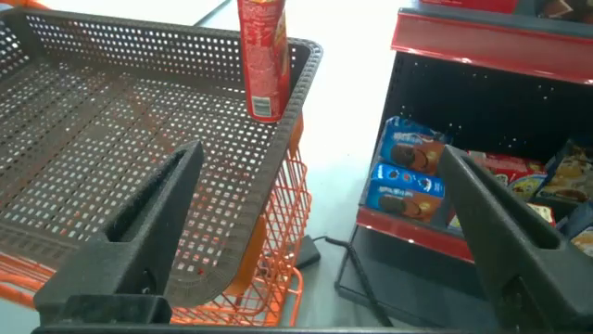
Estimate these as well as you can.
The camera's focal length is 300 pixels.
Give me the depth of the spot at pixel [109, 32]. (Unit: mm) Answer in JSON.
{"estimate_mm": 480}
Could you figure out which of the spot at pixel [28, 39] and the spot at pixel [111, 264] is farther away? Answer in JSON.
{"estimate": "spot at pixel [28, 39]"}
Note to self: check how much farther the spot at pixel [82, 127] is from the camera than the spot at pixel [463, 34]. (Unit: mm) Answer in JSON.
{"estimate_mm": 102}
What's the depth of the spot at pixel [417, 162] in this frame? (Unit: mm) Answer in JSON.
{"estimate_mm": 713}
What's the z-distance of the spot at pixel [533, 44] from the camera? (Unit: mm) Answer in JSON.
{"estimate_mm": 308}
